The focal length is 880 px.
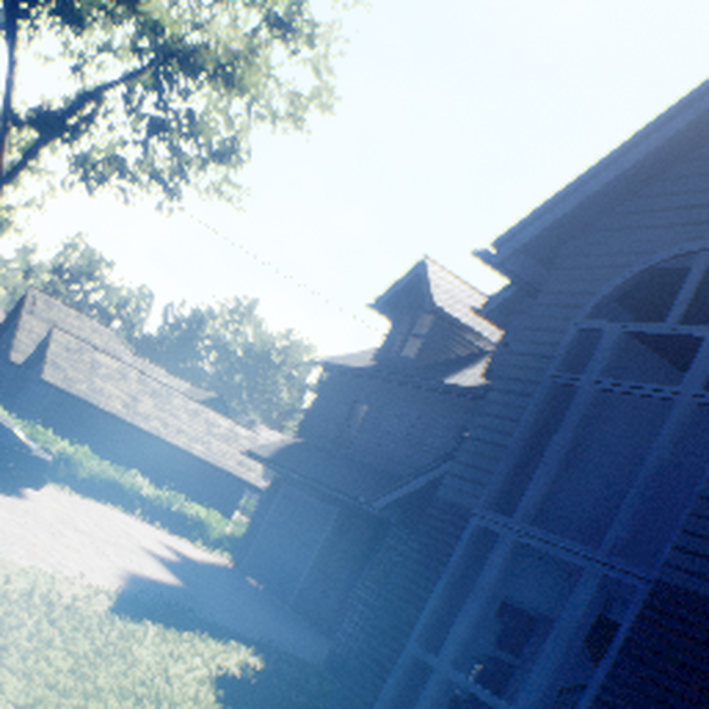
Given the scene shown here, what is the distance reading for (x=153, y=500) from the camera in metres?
34.5

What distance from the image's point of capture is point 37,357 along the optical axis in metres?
38.9

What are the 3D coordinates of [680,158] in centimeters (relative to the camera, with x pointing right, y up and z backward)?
(341, 207, -1110)

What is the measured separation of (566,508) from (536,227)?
12.9ft

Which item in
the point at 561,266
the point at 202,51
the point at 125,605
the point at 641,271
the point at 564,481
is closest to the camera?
the point at 641,271

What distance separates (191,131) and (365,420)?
10.0 m

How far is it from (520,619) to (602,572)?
571 cm

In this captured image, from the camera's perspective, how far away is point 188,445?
38494 millimetres

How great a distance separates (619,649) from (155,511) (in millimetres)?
28252

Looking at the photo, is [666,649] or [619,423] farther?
[619,423]

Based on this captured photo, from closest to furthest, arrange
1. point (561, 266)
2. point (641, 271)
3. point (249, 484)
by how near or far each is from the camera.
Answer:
point (641, 271) < point (561, 266) < point (249, 484)

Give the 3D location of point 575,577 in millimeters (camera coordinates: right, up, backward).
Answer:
(2949, -3197, -13067)

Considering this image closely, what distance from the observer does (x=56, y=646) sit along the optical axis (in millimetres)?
10790

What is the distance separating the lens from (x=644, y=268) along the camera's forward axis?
1071 cm

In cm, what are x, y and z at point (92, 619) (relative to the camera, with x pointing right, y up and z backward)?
(-405, -412, -1283)

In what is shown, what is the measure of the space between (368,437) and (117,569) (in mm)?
9580

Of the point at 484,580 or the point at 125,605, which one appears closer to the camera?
the point at 484,580

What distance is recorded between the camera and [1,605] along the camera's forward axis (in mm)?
11525

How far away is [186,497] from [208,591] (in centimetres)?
2012

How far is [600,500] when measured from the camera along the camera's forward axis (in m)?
13.2

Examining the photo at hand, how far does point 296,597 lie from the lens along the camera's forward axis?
77.1ft

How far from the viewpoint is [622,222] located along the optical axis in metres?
11.4

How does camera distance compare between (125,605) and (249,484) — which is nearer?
(125,605)
